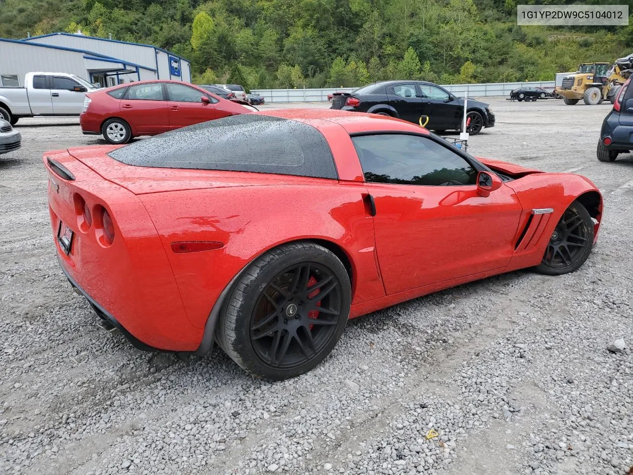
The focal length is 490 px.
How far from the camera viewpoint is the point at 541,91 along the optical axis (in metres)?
38.9

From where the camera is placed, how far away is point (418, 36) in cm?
7512

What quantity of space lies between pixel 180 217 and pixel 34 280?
91.6 inches

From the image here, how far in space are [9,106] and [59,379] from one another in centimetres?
1540

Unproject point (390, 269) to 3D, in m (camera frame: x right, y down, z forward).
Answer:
(0.43, 0.18, 2.87)

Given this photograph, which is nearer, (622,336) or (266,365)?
(266,365)

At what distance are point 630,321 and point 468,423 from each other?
1.68 m

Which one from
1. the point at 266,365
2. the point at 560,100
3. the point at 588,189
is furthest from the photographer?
the point at 560,100

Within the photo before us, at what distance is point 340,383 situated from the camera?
254 centimetres

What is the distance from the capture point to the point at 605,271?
407 cm

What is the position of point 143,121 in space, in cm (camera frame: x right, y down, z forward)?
(-389, -261, 1113)

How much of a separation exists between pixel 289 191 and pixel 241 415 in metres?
1.08

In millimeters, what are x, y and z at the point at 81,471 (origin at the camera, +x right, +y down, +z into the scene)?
(-918, 914, 1936)

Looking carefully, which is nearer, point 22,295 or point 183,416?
point 183,416

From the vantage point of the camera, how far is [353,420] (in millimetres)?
2268

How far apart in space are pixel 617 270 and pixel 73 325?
163 inches

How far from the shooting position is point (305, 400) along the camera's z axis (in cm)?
241

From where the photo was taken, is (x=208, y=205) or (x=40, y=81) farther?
(x=40, y=81)

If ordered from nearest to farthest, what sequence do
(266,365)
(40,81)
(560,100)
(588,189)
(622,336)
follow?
(266,365) < (622,336) < (588,189) < (40,81) < (560,100)

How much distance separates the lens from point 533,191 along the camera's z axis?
3623mm

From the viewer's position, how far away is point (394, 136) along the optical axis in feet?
10.2

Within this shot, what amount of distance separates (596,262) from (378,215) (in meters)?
2.61

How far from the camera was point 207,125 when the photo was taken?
313cm
